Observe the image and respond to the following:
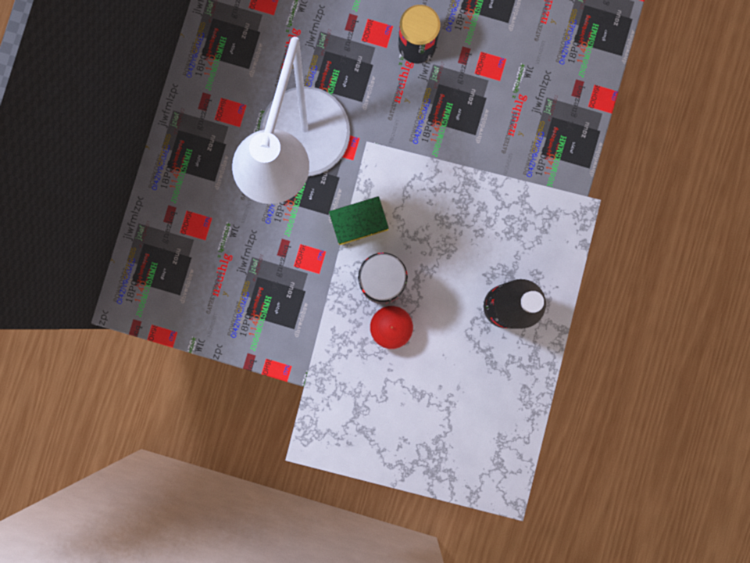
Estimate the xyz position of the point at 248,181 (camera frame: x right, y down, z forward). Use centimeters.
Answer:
(-16.9, -13.4, 130.4)

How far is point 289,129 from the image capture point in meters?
1.668

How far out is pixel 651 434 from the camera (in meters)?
2.493

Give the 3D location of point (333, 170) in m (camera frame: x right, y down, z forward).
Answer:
(-0.072, -0.192, 1.683)

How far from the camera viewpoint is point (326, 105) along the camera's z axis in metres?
1.670

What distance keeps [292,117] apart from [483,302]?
0.457 meters

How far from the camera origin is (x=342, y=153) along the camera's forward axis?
5.478 feet

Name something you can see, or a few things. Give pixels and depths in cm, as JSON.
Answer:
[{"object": "sponge", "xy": [358, 220], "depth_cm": 164.6}, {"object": "can", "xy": [418, 34], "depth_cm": 157.0}]

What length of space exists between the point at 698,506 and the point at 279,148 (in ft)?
5.658

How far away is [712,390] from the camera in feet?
8.195

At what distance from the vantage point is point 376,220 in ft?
5.399

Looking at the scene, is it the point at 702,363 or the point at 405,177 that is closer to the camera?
the point at 405,177

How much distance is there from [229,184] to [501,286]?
1.672 feet

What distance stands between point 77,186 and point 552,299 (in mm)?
800

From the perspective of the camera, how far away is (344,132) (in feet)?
5.471

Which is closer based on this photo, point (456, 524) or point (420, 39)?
point (420, 39)

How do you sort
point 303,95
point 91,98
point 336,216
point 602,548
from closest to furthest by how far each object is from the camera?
point 91,98 → point 303,95 → point 336,216 → point 602,548

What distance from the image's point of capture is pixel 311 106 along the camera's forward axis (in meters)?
1.670
